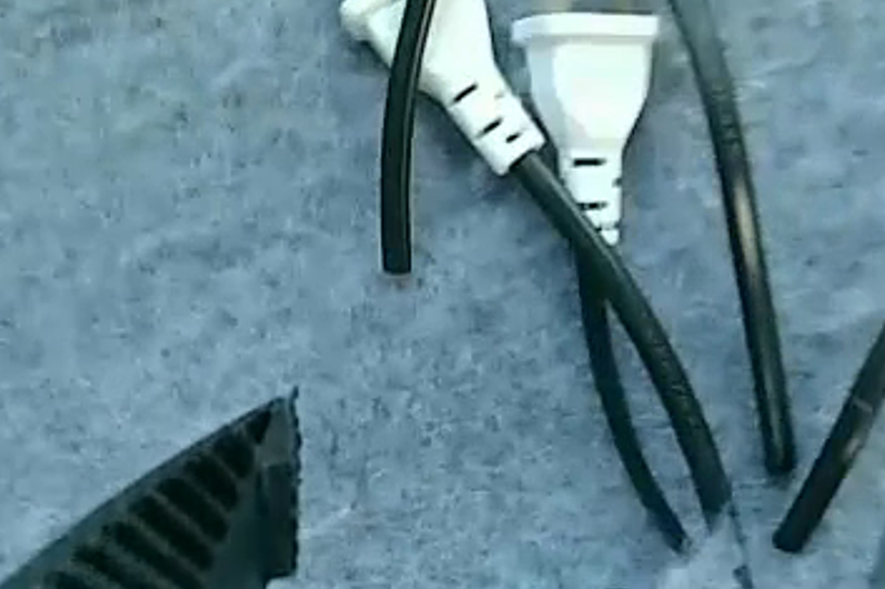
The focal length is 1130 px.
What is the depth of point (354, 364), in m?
0.196
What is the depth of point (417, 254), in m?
0.195
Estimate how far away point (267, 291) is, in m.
0.198
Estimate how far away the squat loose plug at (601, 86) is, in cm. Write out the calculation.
True span ≈ 1.9 cm
Edges: (529, 71), (644, 95)
Span in pixels = √((644 - 529)² + (95 - 71)²) = 117 px
Depth = focal length × true span / span in pixels = 1130 × 1.9 / 117 = 18.4 cm
